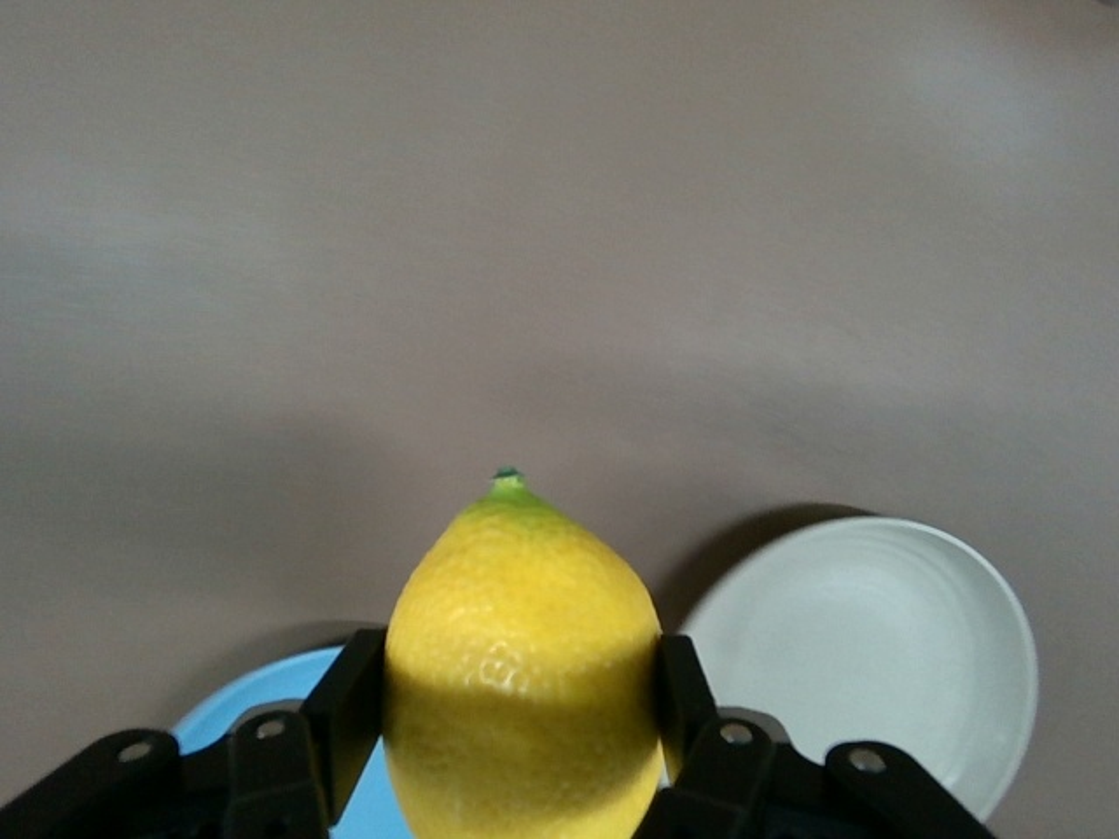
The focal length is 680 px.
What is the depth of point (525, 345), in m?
0.30
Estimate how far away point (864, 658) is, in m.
0.34
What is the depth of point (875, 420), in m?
0.33
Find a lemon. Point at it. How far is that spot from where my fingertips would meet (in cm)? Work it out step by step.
Where the fingertips would meet: pixel (522, 683), depth ≈ 16.4 cm
Lemon: pixel (521, 672), depth ≈ 13.4 cm
Ahead = object depth - fingertip depth = 13.4 - 16.4 = -3.0 cm
Right of the fingertips ≈ 0.2 cm
Down from the fingertips ≈ -1.4 cm
Straight-line distance = √(ahead² + right² + down²) = √((-3.0)² + 0.2² + (-1.4)²) = 3.3 cm
